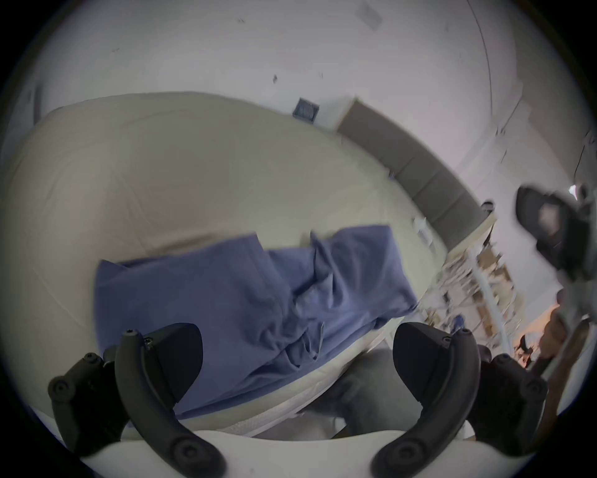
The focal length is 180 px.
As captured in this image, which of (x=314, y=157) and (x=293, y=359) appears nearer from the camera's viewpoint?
(x=293, y=359)

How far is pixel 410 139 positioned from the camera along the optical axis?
757mm

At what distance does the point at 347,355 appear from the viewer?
0.697 ft

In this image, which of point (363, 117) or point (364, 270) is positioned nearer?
point (364, 270)

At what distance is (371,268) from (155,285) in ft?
0.899

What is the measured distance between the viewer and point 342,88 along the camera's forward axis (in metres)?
0.943

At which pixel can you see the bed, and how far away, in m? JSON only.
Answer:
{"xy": [161, 181], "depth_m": 0.213}

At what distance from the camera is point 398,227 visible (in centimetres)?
59.9

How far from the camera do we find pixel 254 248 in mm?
211

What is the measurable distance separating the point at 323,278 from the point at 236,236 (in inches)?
5.20

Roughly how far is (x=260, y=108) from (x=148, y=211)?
3.045 feet

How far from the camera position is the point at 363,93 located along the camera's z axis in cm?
101.2

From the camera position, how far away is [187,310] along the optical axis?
137 mm

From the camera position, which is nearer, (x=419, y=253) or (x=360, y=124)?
(x=419, y=253)

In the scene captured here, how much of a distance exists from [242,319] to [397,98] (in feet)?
6.182

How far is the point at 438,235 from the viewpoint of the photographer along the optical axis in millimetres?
696

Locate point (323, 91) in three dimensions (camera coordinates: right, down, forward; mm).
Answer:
(169, -1018, 925)

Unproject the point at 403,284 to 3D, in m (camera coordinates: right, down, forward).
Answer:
(0.169, 0.073, 0.249)
